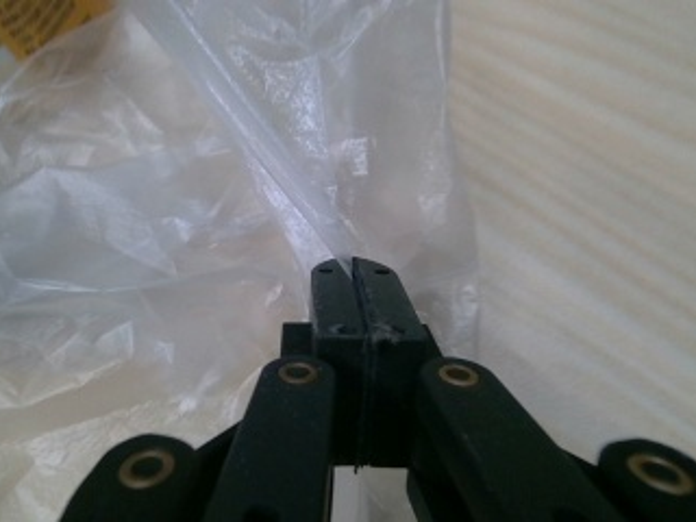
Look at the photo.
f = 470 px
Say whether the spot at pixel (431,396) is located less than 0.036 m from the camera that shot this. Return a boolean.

false

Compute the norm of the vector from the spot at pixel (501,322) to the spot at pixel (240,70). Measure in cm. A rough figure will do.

That's roughly 11 cm.

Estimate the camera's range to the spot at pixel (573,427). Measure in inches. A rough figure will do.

Depth: 5 in.

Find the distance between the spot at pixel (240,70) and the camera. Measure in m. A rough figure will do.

0.15 m, roughly.

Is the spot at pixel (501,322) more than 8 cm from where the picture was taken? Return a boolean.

true

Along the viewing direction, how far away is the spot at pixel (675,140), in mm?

Roughly 148 mm.

